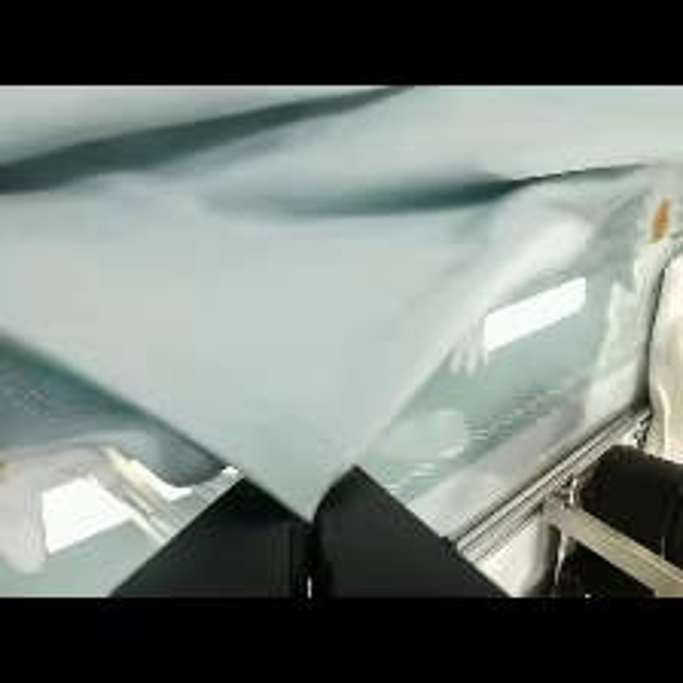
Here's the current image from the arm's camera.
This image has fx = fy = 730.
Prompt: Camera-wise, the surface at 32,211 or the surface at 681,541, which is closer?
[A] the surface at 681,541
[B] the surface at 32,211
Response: B

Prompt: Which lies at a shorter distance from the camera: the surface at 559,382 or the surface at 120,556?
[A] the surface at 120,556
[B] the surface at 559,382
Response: A

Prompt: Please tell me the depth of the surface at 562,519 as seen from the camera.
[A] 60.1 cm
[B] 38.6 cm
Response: A

